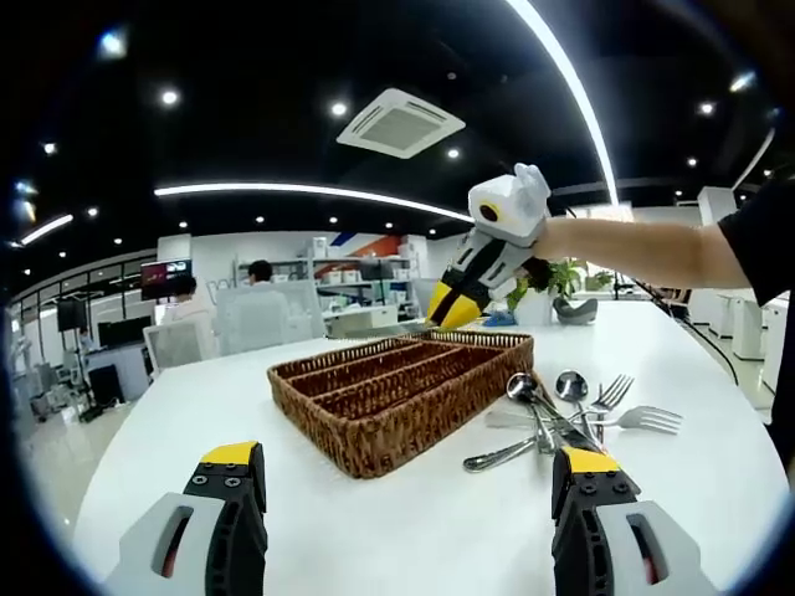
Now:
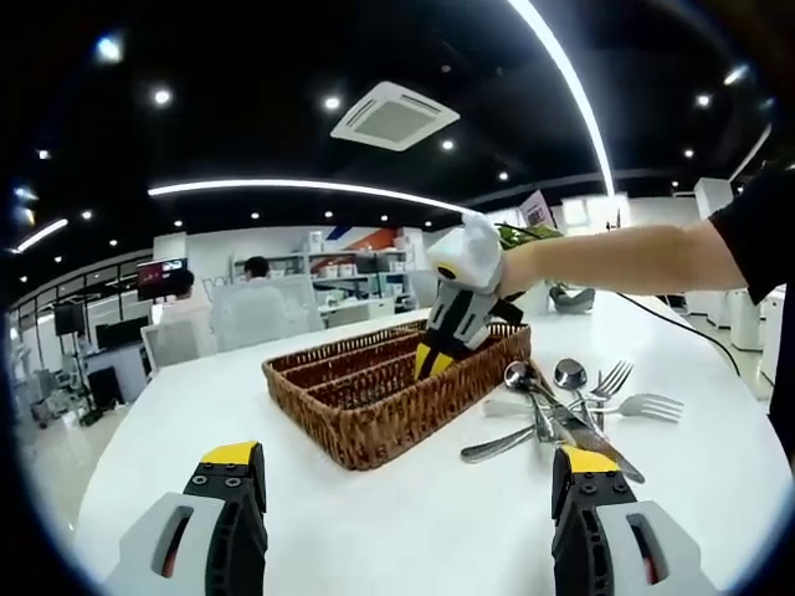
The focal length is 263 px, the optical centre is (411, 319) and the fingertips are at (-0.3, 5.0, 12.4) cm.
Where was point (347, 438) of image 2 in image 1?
[353, 447]
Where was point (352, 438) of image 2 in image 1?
[358, 447]
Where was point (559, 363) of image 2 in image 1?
[561, 375]
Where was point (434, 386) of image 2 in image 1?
[438, 397]
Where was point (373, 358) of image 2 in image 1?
[377, 367]
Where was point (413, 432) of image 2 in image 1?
[417, 442]
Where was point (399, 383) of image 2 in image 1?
[403, 392]
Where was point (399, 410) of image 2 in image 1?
[404, 420]
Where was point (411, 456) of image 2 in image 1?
[415, 465]
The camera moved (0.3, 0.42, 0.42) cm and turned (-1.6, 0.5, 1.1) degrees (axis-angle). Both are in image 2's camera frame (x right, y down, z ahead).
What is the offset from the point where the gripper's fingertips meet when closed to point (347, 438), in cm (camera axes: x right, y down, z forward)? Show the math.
In image 1: (353, 447)
Lens distortion: small
Without the rotation = (353, 447) rotated by (1.6, -0.5, -1.1) degrees = (354, 439)
Disparity in x = 354 - 347 = 7 px, too small to triangulate
Depth by eye ~ 16.6 cm
Right of the camera ~ -4.5 cm
Down from the camera ~ 8.3 cm
Offset = (right, down, depth) - fingertips = (-4.5, 8.3, 16.6) - (-0.3, 5.0, 12.4) = (-4.2, 3.3, 4.2) cm
Between the fingers? no
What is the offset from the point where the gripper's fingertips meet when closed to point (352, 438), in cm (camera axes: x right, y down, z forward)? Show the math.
In image 1: (358, 447)
Lens distortion: small
Without the rotation = (358, 447) rotated by (1.6, -0.5, -1.1) degrees = (359, 439)
Disparity in x = 359 - 352 = 7 px, too small to triangulate
Depth by eye ~ 16.5 cm
Right of the camera ~ -4.1 cm
Down from the camera ~ 8.2 cm
Offset = (right, down, depth) - fingertips = (-4.1, 8.2, 16.5) - (-0.3, 5.0, 12.4) = (-3.8, 3.2, 4.1) cm
Between the fingers? no
